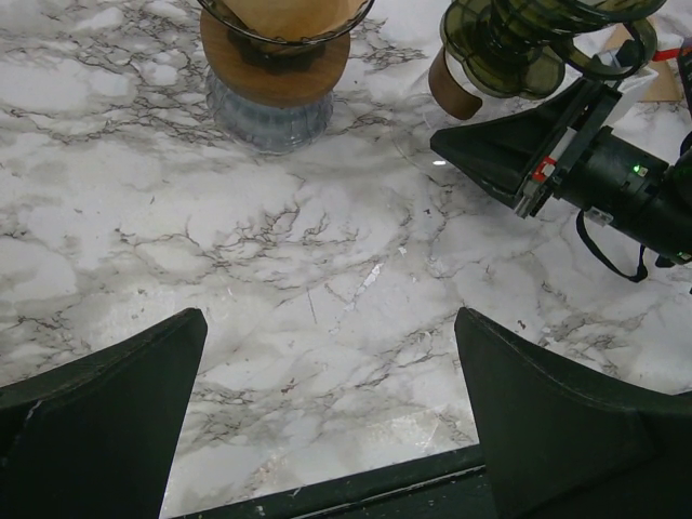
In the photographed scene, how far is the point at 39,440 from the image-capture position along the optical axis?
2.73 inches

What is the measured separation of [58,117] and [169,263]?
15.4 cm

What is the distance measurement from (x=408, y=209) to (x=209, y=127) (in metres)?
0.193

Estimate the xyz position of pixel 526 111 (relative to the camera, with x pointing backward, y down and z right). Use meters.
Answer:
(-0.323, -0.117, 0.135)

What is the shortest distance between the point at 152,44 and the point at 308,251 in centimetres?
23.4

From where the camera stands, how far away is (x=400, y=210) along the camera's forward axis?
0.394 metres

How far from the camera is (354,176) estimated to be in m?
0.391

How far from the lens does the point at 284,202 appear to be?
37.2cm

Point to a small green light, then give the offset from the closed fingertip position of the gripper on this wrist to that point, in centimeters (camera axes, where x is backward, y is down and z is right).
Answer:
(638, 169), offset (-14.4, -8.6, 20.9)

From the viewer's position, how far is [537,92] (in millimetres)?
300

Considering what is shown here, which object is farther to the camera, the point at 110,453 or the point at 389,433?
the point at 389,433

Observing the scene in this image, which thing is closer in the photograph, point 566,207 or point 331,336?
point 331,336

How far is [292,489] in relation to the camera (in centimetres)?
32.6

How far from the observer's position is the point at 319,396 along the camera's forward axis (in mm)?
344

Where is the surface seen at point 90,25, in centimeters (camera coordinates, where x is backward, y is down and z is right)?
(-36.9, -21.1, -22.8)

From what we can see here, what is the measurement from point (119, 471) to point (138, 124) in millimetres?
339

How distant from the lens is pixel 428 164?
16.16 inches

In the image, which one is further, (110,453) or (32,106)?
(32,106)
